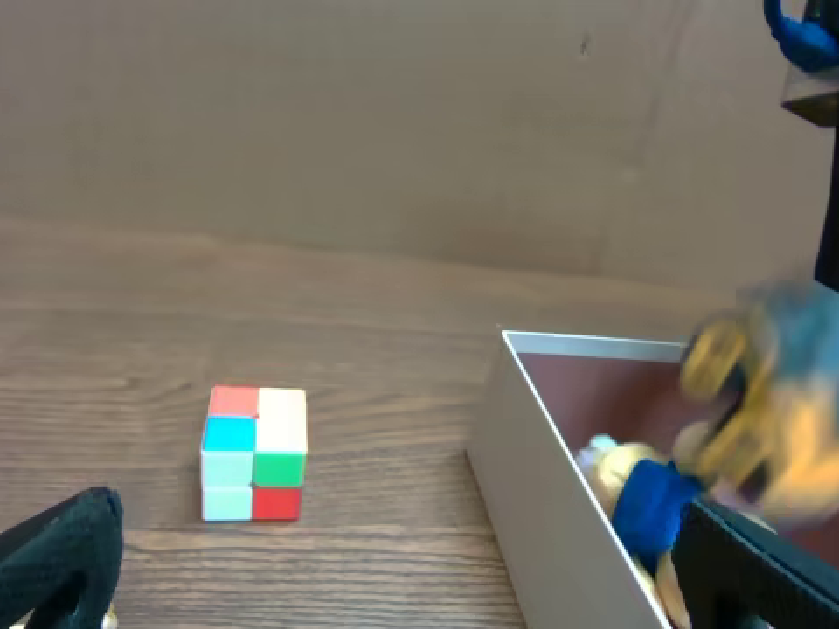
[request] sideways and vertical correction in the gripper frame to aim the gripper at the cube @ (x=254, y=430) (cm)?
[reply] 7.3 to the left / 10.2 down
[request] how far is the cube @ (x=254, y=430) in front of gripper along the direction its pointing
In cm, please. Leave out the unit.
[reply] 15.6
